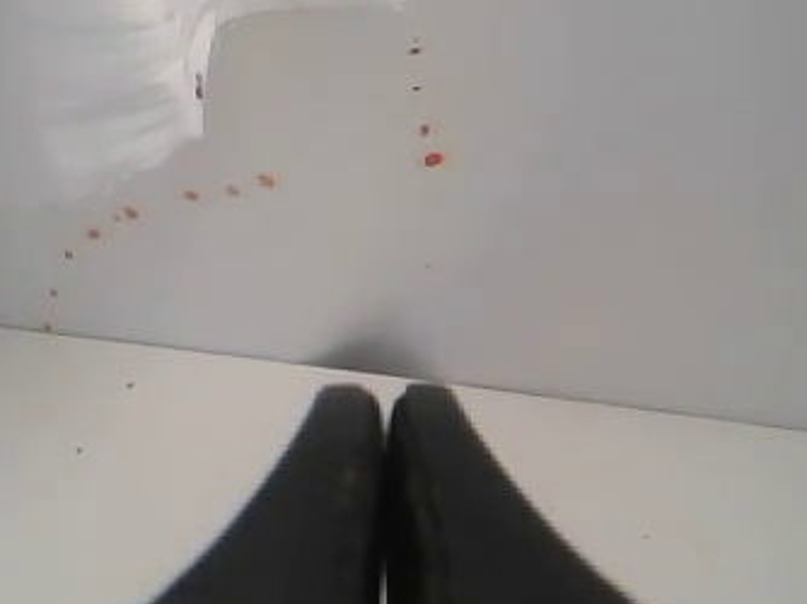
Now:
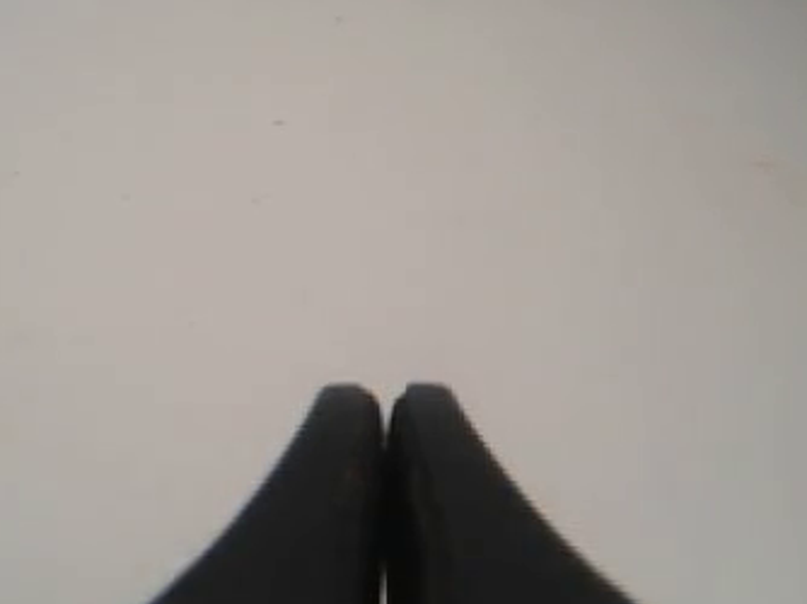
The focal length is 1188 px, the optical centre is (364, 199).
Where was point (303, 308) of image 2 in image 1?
out of view
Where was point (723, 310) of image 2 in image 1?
out of view
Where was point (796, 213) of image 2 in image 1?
out of view
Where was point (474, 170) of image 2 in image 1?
out of view
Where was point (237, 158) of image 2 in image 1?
out of view
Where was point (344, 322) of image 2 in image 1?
out of view
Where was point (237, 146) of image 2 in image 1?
out of view
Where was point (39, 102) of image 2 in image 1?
out of view
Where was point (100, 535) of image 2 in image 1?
out of view
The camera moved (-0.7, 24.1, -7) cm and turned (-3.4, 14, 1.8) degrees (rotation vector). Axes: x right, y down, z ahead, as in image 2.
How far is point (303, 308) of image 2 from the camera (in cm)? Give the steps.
Same point in image 1: out of view, so can't triangulate
Depth: about 39.9 cm
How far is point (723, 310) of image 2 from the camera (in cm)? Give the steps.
Same point in image 1: out of view, so can't triangulate
Depth: about 40.9 cm
